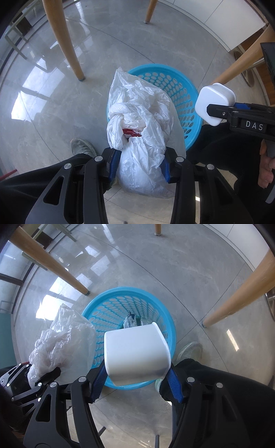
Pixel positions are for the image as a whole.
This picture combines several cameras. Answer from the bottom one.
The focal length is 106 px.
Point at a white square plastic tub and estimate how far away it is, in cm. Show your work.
Location: (135, 353)
Edges: (104, 361), (168, 348)
Size in pixels = √((168 − 104)² + (361 − 348)²) = 65 px
Actual size ≈ 5.8 cm
Distance = focal length × actual size ÷ size in pixels = 106 × 5.8 ÷ 65 = 9.5 cm
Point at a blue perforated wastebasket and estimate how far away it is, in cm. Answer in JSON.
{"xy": [164, 320], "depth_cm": 24.3}
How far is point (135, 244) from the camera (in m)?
0.503
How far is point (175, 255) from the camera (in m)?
0.459
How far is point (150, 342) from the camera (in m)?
0.096
